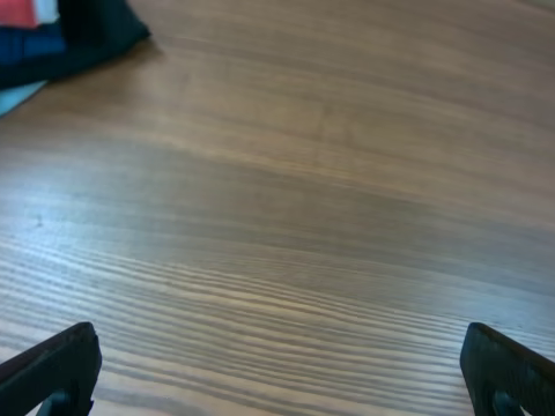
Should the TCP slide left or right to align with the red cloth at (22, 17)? Left.
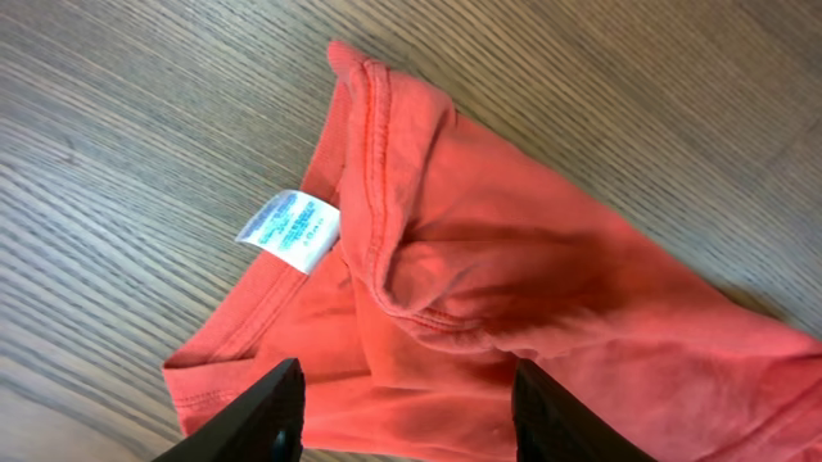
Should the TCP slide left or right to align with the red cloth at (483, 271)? Right.
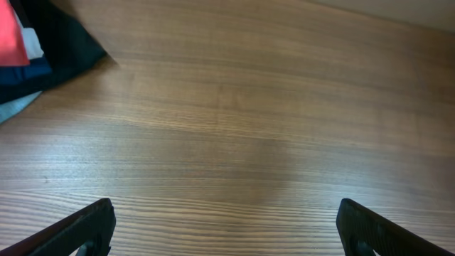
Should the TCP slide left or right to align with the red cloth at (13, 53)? Left.
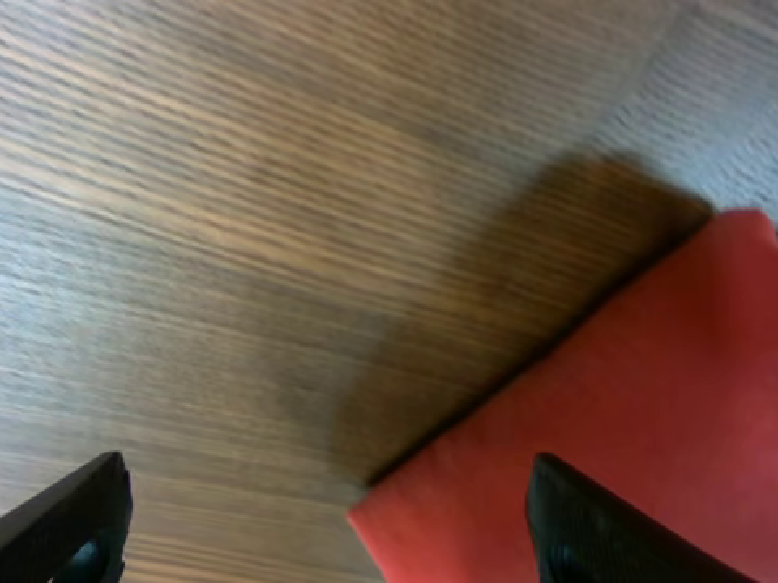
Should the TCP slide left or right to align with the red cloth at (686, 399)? Right.
